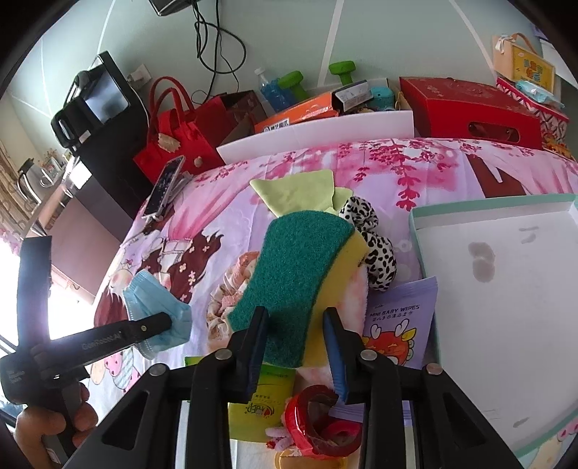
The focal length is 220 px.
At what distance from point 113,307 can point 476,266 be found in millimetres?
523

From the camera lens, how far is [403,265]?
18.6 cm

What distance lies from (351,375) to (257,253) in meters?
0.167

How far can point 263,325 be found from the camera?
0.102m

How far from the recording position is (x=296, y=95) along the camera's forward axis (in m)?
0.521

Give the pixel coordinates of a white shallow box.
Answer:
(505, 289)

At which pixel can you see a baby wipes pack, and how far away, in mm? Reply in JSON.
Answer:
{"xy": [397, 325], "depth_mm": 128}

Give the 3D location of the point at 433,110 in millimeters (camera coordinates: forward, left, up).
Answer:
(295, -269, 276)

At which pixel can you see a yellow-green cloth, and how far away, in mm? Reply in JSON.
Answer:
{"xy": [300, 191], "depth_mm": 293}

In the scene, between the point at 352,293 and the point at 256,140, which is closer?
the point at 352,293

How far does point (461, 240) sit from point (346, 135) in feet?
0.910

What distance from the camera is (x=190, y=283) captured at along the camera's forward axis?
26.5cm

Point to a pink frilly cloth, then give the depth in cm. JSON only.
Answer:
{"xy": [231, 292], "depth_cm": 20.2}

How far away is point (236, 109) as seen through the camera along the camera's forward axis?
50.0 centimetres

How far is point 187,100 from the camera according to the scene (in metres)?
0.416

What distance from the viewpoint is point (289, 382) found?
0.147 m

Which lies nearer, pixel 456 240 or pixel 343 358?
pixel 343 358

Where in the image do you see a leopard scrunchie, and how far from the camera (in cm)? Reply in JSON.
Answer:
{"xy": [375, 245], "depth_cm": 15.4}

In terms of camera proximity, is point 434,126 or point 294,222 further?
point 434,126

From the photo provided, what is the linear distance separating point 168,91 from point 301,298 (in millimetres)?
650

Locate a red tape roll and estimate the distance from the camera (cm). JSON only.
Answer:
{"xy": [321, 426], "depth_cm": 10.9}

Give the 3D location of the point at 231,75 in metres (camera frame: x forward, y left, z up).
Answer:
(0.514, 0.196, 0.569)

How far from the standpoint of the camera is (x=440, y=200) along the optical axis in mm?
211
